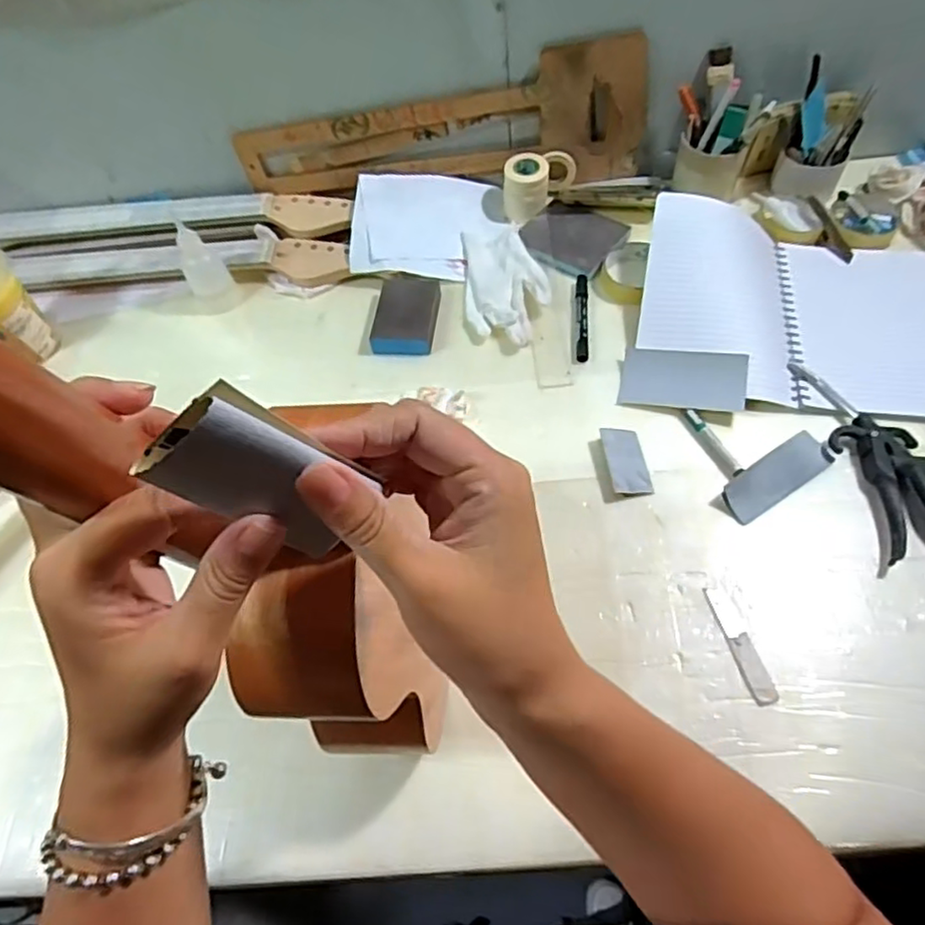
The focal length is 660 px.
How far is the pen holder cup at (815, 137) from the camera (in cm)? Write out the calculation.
Edges: (820, 55), (771, 193)
Actual size ≈ 17.8 cm
Size in pixels = √((820 − 771)² + (193 − 55)²) = 146 px
Distance = focal length × actual size ÷ size in pixels = 660 × 17.8 ÷ 146 = 80.5 cm
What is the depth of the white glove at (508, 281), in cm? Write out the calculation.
Edges: (512, 224), (512, 343)
Actual size ≈ 14.3 cm
Size in pixels = 343 − 224 = 119 px
Distance = focal length × actual size ÷ size in pixels = 660 × 14.3 ÷ 119 = 79.3 cm
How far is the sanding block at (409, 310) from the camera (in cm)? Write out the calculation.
Edges: (403, 274), (403, 356)
Actual size ≈ 9.6 cm
Size in pixels = 356 − 274 = 82 px
Distance = focal length × actual size ÷ size in pixels = 660 × 9.6 ÷ 82 = 77.3 cm
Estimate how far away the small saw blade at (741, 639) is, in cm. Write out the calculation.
Edges: (712, 587), (770, 705)
Actual size ≈ 11.3 cm
Size in pixels = √((770 − 712)² + (705 − 587)²) = 131 px
Distance = focal length × actual size ÷ size in pixels = 660 × 11.3 ÷ 131 = 56.9 cm
